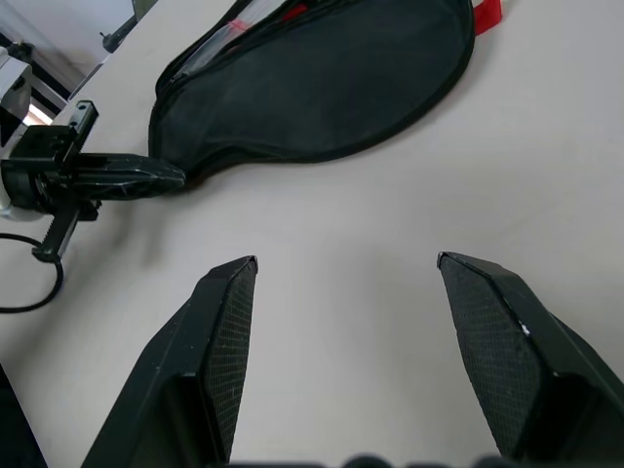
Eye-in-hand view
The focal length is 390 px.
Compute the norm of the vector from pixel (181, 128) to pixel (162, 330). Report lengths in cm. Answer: around 28.8 centimetres
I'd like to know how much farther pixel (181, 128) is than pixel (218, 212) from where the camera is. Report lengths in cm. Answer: around 5.6 centimetres
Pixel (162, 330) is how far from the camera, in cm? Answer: around 6.8 centimetres
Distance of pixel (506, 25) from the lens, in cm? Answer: around 22.7 centimetres
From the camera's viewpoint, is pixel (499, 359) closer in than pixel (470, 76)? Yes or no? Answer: yes
